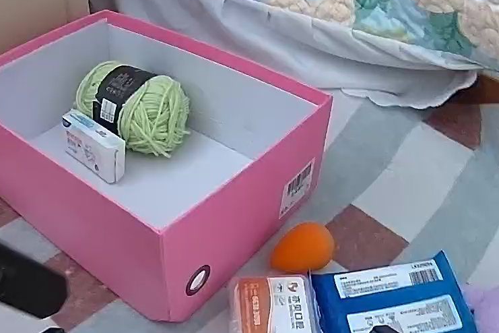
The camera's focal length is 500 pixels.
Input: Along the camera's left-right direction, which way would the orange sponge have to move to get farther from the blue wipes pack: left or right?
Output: left
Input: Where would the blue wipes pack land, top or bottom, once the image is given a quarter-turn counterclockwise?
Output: top
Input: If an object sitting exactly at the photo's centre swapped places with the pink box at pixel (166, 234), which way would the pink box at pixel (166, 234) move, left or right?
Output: right
